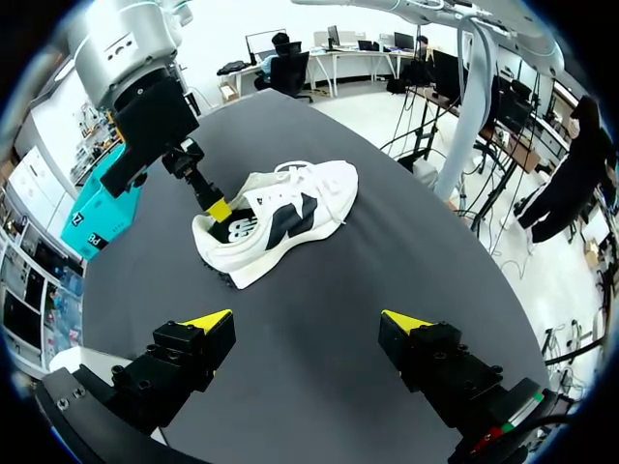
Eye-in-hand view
Find the depth of the sneaker at (290, 208).
Options: 125 mm | 266 mm
Answer: 266 mm
Tell me the distance from the viewpoint to the spot at pixel (404, 221).
Options: 653 mm | 164 mm | 327 mm
Answer: 327 mm
What depth would a depth sensor at the camera report for the spot at pixel (311, 188)?
Options: 284 mm | 77 mm | 148 mm
Answer: 284 mm
Which has the larger depth value, the spot at pixel (327, 131) or the spot at pixel (456, 261)?
Options: the spot at pixel (456, 261) | the spot at pixel (327, 131)
Answer: the spot at pixel (327, 131)
Can you estimate how far the spot at pixel (327, 131) is from the sneaker at (290, 208)?
Options: 628 mm | 365 mm
Answer: 365 mm
Work out which of the spot at pixel (188, 320) and the spot at pixel (406, 110) is closer to the camera.
Options: the spot at pixel (188, 320) | the spot at pixel (406, 110)
Answer: the spot at pixel (188, 320)
